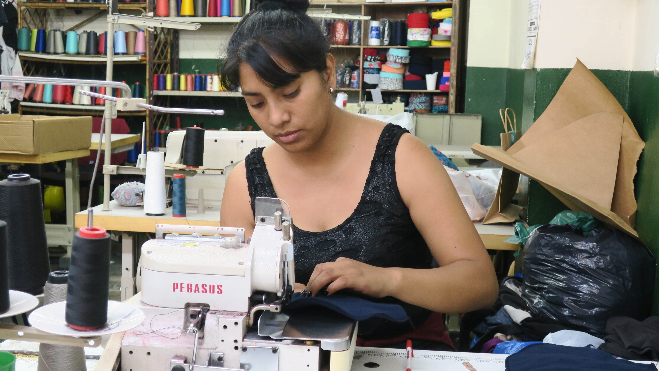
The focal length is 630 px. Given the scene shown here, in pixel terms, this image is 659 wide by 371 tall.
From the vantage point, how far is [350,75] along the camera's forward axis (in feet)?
19.9

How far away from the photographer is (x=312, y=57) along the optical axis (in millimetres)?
1326

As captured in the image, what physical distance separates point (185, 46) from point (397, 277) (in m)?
6.15

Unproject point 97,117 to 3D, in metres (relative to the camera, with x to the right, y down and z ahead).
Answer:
(-2.22, -0.65, 6.12)

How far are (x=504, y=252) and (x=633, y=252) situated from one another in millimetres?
1051

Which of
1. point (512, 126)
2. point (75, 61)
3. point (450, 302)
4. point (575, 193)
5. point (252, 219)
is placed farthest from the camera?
point (75, 61)

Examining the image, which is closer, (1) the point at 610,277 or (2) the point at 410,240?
(2) the point at 410,240

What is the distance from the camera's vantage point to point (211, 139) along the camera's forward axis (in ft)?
8.25

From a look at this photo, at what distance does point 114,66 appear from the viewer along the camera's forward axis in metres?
7.05

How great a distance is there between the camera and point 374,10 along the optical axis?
19.9ft

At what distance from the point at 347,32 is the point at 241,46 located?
477 cm

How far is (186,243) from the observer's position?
1069 mm

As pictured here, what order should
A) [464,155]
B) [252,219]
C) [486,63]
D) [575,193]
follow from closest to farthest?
[252,219] < [575,193] < [464,155] < [486,63]

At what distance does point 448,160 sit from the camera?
10.2 feet

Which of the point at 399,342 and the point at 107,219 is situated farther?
the point at 107,219

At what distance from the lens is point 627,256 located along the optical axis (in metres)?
1.82

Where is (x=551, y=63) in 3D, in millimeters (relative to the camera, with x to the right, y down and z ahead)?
(817, -448, 2330)

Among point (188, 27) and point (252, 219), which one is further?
point (188, 27)

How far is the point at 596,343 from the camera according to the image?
5.35 ft

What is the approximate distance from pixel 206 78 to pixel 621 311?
17.3 feet

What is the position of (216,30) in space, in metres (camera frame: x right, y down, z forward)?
(-1.20, -1.65, 6.79)

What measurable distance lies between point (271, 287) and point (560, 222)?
4.30 ft

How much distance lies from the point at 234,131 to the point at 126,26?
492 cm
